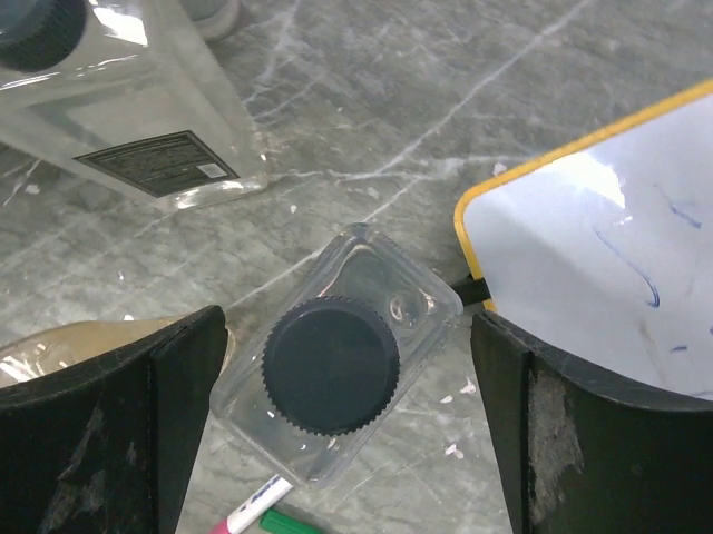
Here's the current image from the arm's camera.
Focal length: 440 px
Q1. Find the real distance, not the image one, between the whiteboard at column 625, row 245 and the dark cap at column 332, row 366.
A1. 18.3 cm

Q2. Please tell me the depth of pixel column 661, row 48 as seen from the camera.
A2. 30.3 cm

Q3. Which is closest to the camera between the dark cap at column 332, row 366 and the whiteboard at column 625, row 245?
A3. The dark cap

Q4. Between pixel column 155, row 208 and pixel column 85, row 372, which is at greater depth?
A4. Pixel column 155, row 208

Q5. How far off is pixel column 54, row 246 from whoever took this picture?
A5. 29.1 cm

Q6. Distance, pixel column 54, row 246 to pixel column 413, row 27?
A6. 28.8 cm

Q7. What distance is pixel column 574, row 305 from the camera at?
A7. 23.8 cm

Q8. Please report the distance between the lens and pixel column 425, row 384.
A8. 28.5 cm

